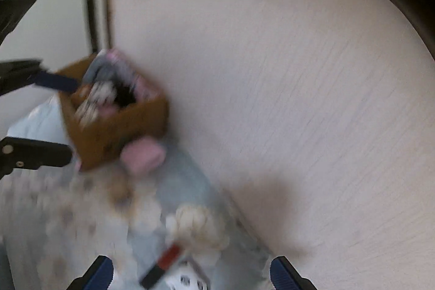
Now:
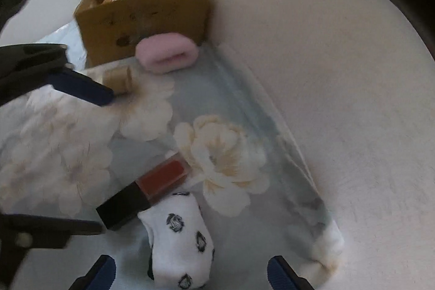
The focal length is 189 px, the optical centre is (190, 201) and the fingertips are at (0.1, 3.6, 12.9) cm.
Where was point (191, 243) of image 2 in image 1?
[195, 287]
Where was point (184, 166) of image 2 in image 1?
[180, 246]
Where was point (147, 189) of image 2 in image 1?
[163, 266]
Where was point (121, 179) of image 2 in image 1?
[143, 262]
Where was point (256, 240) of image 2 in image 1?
[228, 273]
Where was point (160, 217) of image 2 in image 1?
[176, 279]
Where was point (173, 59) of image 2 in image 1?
[151, 164]
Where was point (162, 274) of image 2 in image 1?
out of view
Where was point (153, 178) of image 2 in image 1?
[164, 258]
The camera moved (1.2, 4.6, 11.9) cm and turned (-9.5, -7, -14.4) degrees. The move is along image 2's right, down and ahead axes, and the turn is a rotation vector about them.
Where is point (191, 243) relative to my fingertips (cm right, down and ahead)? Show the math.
Same point in image 1: (195, 287)
Lens distortion: too large to triangulate
Depth by eye ~ 13.2 cm
Right of the camera = (x - centre x) * depth / focal length = (191 - 190) * 13.2 / 189 = 0.1 cm
Down from the camera = (y - centre y) * depth / focal length = (243 - 201) * 13.2 / 189 = 2.9 cm
Offset = (right, down, depth) - fingertips = (0.1, 2.9, 13.2) - (0.1, 3.6, 12.9) = (0.0, -0.7, 0.3) cm
If I closed now, would that point be between the fingertips? yes
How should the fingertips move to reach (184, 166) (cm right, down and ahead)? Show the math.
Same point in image 1: (180, 246)
Lens distortion: small
Without the rotation = (180, 246) rotated by (9.5, 7, 14.4) degrees = (196, 213)
Shift in y = 213 - 166 = 47 px
Pixels from centre = 213 - 201 = 12 px
Depth = (focal length * move down - pixels from centre * move ahead) / shift = (189 * 4.6 - 12 * 11.9) / 47 = (869.4 - 142.8) / 47 = 726.6 / 47 = 15.5 cm
Right of the camera = (x - centre x) * depth / focal length = (184 - 190) * 15.5 / 189 = -0.5 cm
Down from the camera = (y - centre y) * depth / focal length = (166 - 201) * 15.5 / 189 = -2.9 cm
Offset = (right, down, depth) - fingertips = (-0.5, -2.9, 15.5) - (0.1, 3.6, 12.9) = (-0.6, -6.5, 2.6) cm
If I closed now, would that point be between the fingertips? no
